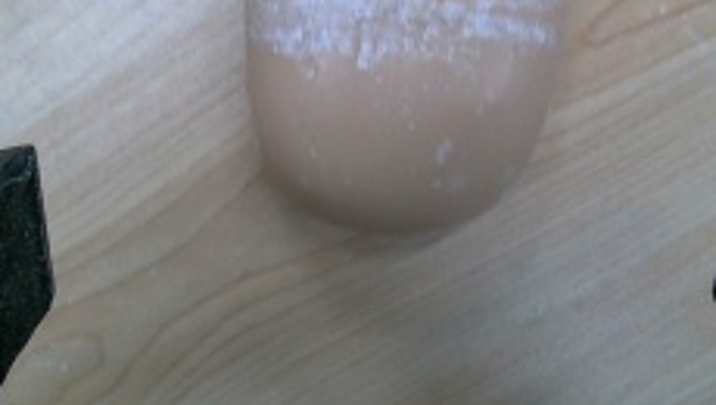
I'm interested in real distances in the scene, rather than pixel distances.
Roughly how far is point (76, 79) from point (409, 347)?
0.298 ft

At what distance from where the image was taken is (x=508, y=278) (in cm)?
14.8

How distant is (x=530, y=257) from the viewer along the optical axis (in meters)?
0.15

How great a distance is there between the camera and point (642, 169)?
14.6 centimetres

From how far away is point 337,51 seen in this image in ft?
0.37

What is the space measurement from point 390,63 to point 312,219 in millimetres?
44

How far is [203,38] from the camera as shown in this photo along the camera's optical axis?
0.445 ft

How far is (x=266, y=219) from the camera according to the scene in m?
0.14

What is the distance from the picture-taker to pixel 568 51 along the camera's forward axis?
14.1 cm

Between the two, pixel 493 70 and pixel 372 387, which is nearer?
pixel 493 70

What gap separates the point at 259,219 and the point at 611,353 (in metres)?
0.08

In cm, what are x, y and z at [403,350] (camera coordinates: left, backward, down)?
(-0.9, -14.9, 3.2)

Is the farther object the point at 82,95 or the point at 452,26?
the point at 82,95

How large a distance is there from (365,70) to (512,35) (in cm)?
2.6

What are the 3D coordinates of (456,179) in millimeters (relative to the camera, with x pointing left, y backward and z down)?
(-17, -120, -4)

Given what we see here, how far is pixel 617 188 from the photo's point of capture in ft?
0.48

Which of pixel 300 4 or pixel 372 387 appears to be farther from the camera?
pixel 372 387

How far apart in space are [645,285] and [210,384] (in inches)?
3.79

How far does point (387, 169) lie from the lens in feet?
0.39

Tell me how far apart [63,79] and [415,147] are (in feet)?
0.25

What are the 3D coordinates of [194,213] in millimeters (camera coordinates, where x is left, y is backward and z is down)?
(35, -141, 2)
